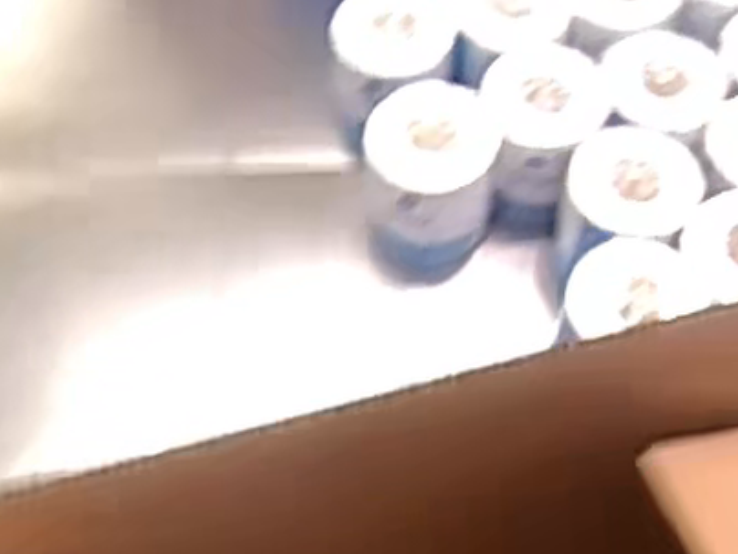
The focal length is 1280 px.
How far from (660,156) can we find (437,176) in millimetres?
174

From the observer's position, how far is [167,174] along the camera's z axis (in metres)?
1.06

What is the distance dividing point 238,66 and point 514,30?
0.61 meters

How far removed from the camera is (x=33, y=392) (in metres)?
1.06

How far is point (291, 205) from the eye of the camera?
1.08 meters

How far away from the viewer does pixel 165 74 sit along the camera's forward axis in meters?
1.57

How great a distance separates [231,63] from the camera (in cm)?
157.2

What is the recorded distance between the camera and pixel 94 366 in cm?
107.0

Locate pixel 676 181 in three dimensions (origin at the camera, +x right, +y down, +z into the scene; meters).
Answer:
(0.234, -0.072, 0.960)

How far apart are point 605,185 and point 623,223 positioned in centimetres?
3.7

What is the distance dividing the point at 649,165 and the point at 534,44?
5.74 inches

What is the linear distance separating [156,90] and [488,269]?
65.7 centimetres

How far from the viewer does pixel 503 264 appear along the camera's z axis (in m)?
1.08

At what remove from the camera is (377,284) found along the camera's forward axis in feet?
3.55

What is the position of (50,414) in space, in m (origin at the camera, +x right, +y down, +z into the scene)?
(-0.257, 0.109, 1.062)

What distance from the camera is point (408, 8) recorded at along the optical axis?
1.03m

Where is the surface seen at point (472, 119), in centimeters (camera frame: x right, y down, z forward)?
(7.9, -12.1, 97.6)
